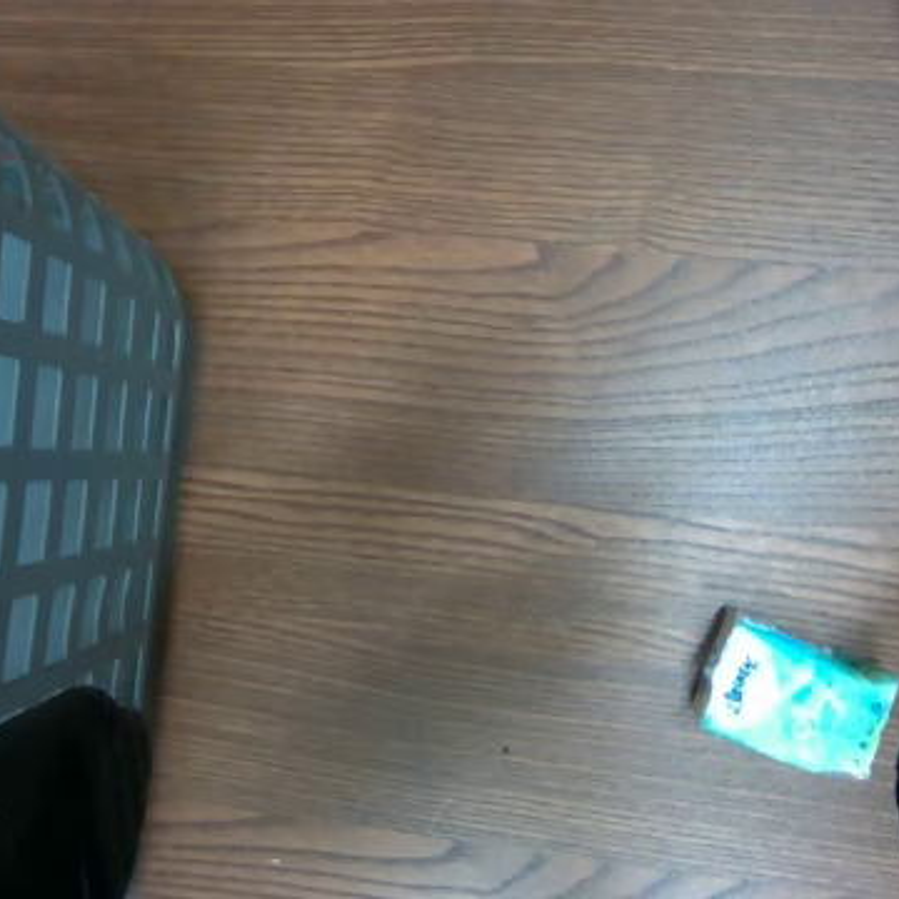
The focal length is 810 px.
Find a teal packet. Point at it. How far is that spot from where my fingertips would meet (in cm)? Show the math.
Where the fingertips would meet: at (508, 739), depth ~ 9.5 cm
Teal packet: at (797, 700), depth ~ 34.3 cm
Forward = object depth - fingertip depth = 34.3 - 9.5 = 24.8 cm
Right of the fingertips ~ 12.0 cm
Down from the fingertips ~ 7.1 cm
Distance = sqrt(forward**2 + right**2 + down**2) = sqrt(24.8**2 + 12.0**2 + 7.1**2) = 28.5 cm
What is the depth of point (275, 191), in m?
0.398
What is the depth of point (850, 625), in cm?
36.9
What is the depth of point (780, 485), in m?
0.374
